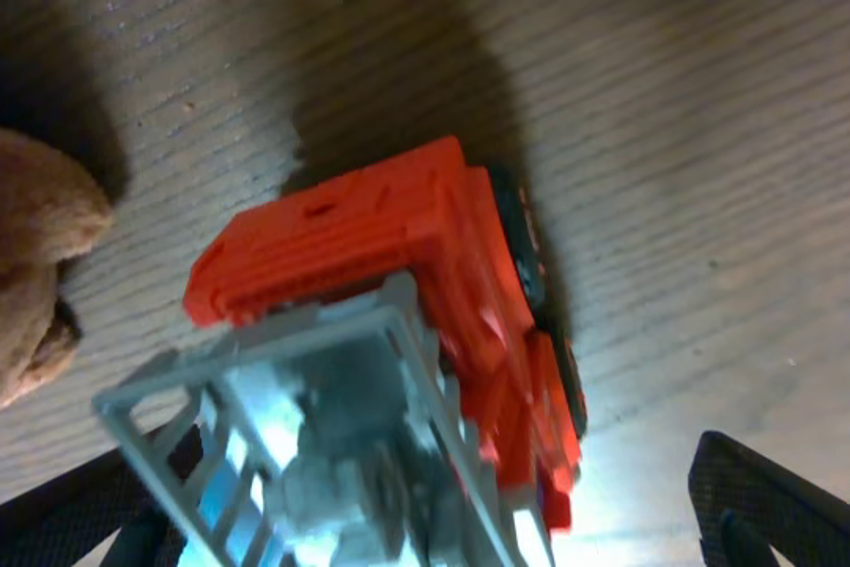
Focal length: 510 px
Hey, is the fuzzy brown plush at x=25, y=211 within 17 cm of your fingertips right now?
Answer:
yep
